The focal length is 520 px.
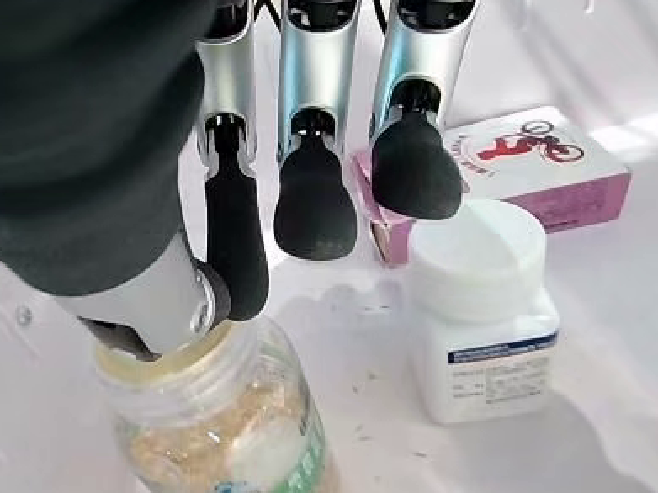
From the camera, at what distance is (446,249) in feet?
0.494

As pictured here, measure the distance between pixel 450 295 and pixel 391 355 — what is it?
0.213ft

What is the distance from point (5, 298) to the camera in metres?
0.133

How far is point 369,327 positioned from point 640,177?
0.154 meters

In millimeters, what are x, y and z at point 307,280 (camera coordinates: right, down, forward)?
(-11, 16, 246)

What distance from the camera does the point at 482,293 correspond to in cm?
14.6

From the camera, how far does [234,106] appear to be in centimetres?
12.3

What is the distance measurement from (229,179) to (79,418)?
0.099 metres

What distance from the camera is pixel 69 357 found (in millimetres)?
160

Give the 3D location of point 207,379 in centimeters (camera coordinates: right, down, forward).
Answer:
(-2.6, 2.9, 10.9)

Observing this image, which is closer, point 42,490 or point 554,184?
point 42,490

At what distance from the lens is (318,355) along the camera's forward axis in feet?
0.691

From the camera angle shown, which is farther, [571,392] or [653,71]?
[653,71]

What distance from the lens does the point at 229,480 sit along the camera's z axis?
0.119m

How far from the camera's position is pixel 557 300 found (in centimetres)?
21.9

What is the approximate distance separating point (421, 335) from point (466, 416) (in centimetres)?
3.7

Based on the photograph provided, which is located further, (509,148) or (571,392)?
(509,148)
